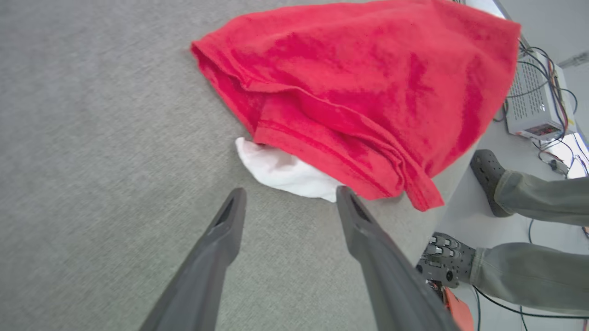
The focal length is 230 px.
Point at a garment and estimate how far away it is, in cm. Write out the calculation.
Location: (362, 85)
Opposite edges: (211, 32), (486, 126)
Apparent span = √((486 − 211)² + (126 − 32)²) = 291 px
Physical span ≈ 23.2 cm
Depth = focal length × physical span ÷ apparent span = 230 × 23.2 ÷ 291 = 18.3 cm
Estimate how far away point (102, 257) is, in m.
0.136
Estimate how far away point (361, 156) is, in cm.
16.7
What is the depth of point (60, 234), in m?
0.131
